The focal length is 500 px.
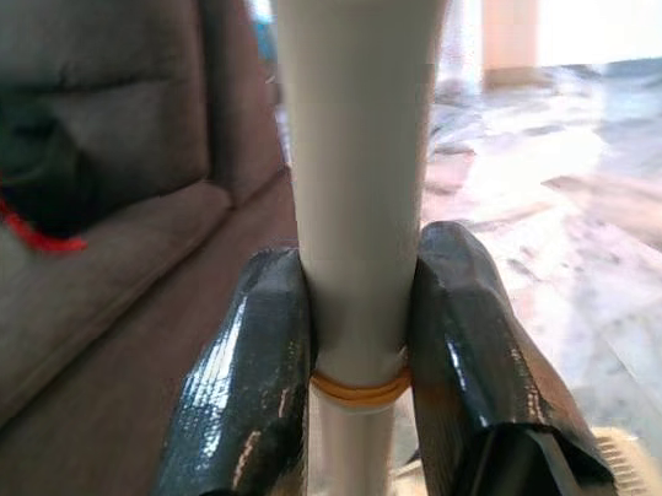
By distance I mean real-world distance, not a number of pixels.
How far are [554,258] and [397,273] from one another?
1334 mm

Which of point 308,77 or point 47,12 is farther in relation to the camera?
point 47,12

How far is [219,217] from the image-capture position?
32.84 inches

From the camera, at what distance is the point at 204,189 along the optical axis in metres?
0.830

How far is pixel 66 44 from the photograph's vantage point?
764 millimetres

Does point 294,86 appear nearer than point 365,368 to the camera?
Yes

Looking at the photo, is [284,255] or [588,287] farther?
[588,287]

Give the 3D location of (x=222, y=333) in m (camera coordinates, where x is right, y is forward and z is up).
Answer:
(-0.015, 0.069, -0.012)

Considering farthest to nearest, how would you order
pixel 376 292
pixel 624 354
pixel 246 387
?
pixel 624 354, pixel 376 292, pixel 246 387

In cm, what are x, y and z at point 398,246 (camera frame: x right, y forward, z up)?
(1.0, 7.8, 0.0)

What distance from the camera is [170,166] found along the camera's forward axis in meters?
0.799

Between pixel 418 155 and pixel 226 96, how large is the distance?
83.5 cm

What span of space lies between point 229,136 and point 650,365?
89.4 cm

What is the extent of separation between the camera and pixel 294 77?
0.065 metres

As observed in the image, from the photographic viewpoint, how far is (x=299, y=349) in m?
0.067

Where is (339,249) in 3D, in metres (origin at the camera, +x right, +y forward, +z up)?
(0.001, 0.077, 0.000)

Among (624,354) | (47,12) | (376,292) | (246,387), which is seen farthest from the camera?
(624,354)

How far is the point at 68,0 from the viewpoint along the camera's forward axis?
0.744 metres

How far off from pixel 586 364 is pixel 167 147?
884 mm

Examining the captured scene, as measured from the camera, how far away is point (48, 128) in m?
0.757

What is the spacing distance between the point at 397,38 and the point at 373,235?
0.091ft

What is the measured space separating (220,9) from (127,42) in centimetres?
16.7

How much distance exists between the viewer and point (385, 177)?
0.229ft
